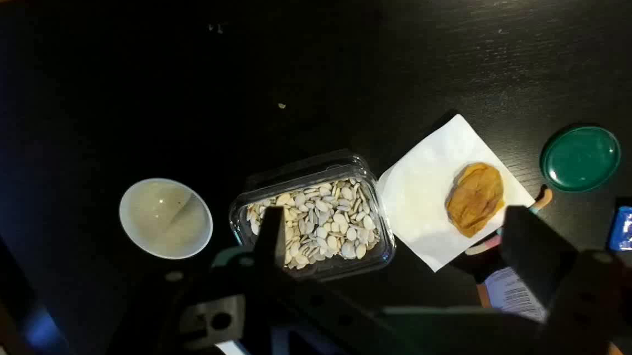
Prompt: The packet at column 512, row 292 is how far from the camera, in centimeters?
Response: about 51.8 centimeters

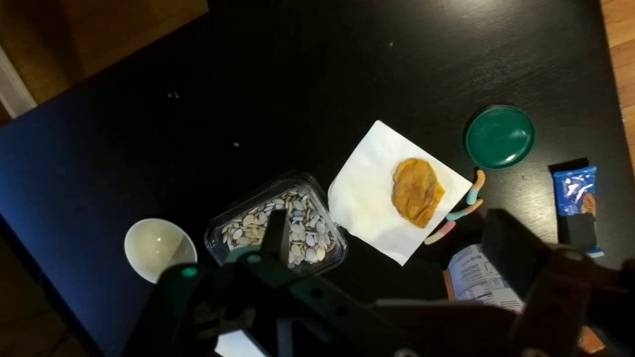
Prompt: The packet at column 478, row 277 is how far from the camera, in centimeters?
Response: about 48.2 centimeters

